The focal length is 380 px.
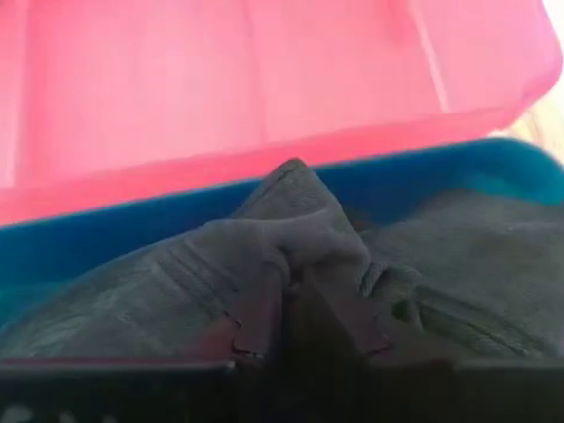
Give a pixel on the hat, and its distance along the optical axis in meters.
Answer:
(178, 282), 0.114 meters

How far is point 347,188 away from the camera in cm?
13.7

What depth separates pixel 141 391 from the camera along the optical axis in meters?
0.03

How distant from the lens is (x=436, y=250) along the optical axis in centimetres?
11.4

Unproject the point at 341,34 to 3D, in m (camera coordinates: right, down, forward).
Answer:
(0.033, -0.099, 0.215)

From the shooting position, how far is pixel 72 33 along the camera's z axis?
0.764ft

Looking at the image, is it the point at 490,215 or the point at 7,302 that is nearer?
the point at 490,215

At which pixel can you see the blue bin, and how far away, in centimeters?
[60, 246], 14.7 centimeters

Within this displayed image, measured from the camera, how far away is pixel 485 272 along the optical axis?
4.28 inches

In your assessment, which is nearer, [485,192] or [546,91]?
[485,192]

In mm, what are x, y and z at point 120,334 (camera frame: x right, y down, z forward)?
(-50, 38, 113)

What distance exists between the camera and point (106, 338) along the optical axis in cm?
11.3

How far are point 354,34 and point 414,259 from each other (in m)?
0.15

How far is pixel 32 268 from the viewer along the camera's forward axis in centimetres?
15.9

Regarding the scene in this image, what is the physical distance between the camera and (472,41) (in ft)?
0.68

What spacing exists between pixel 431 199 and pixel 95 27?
0.23 m

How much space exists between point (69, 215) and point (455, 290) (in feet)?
0.42

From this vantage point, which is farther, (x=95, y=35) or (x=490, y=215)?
(x=95, y=35)

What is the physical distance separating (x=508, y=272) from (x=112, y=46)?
23.8 centimetres
